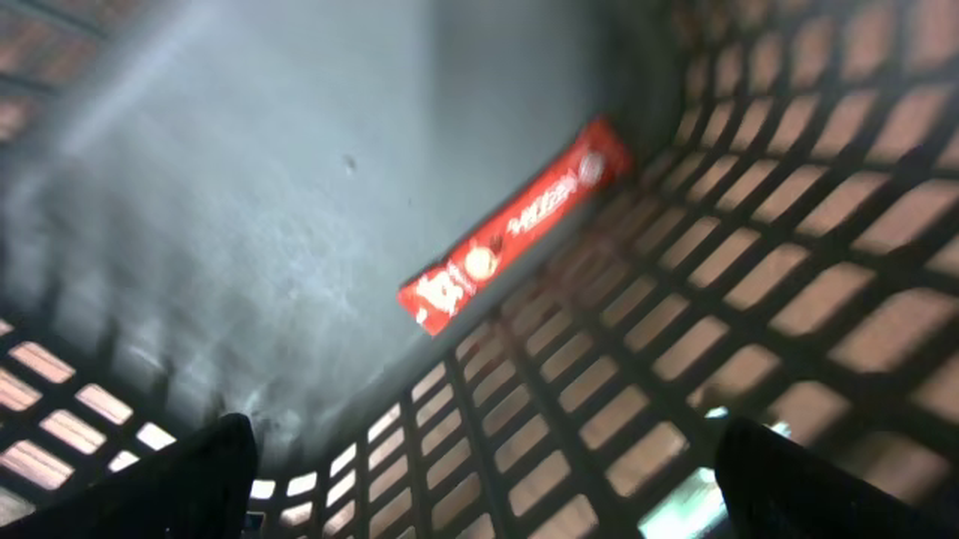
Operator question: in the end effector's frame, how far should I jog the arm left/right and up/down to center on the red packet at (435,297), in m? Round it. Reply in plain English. It's 0.03 m left and 0.07 m down.
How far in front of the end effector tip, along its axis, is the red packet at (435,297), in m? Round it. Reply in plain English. Approximately 0.18 m.
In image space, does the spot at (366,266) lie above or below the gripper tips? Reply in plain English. In the picture, the spot at (366,266) is above the gripper tips.
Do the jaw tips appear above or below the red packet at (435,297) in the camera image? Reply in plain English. The jaw tips appear below the red packet at (435,297) in the camera image.
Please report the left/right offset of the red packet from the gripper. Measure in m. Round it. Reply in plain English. Just about 0.03 m left.
